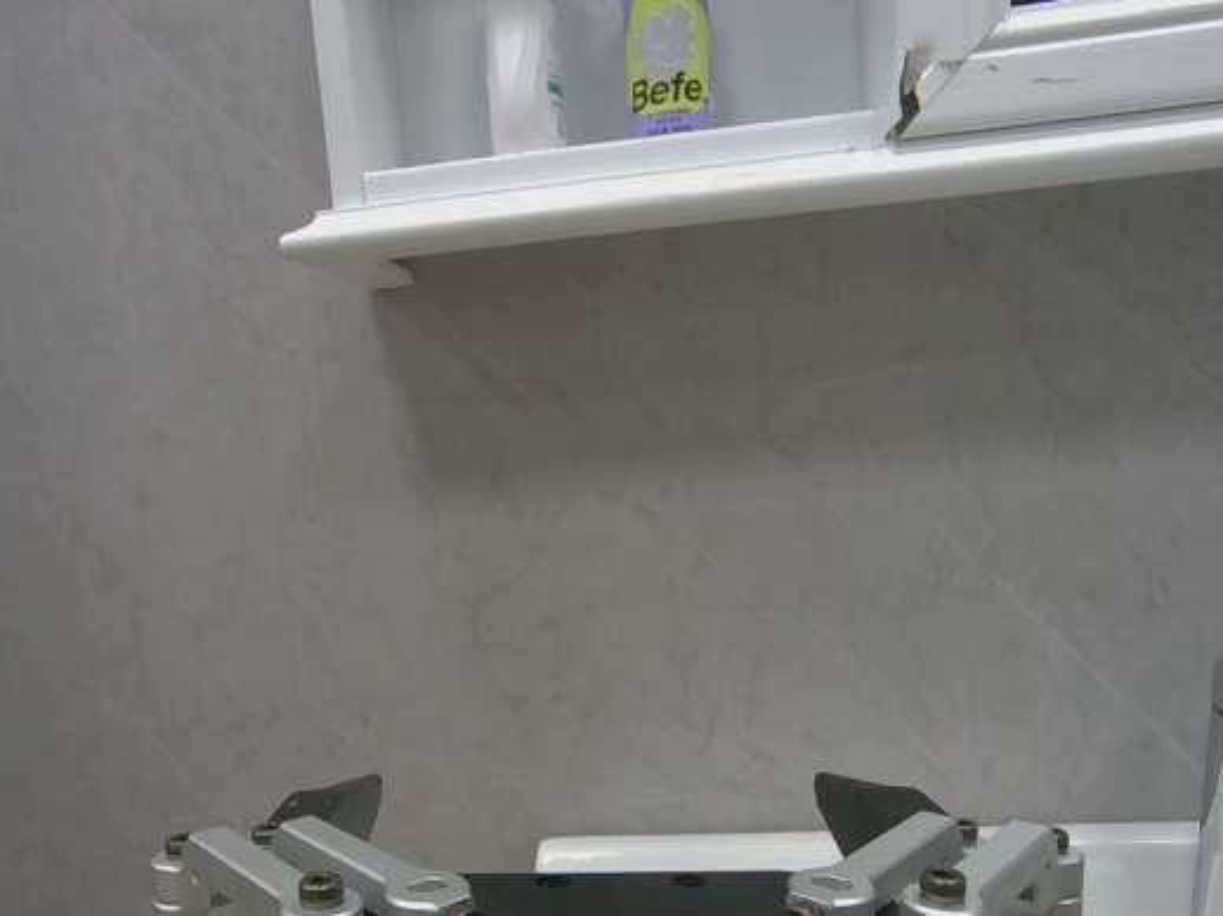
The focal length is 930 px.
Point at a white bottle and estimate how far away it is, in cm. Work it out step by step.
Location: (525, 76)
Edge pixels: (486, 77), (560, 73)
Apparent size = sqrt((560 - 486)^2 + (77 - 73)^2) = 74 px
True size: about 3.8 cm
Distance = focal length * true size / apparent size = 930 * 3.8 / 74 = 47.8 cm
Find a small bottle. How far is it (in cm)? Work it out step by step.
Location: (671, 93)
Edge pixels: (626, 68), (711, 66)
Apparent size = sqrt((711 - 626)^2 + (68 - 66)^2) = 85 px
True size: about 4.3 cm
Distance = focal length * true size / apparent size = 930 * 4.3 / 85 = 47.0 cm
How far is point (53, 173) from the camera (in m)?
0.592
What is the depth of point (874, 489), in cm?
55.4
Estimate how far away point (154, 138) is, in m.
0.579
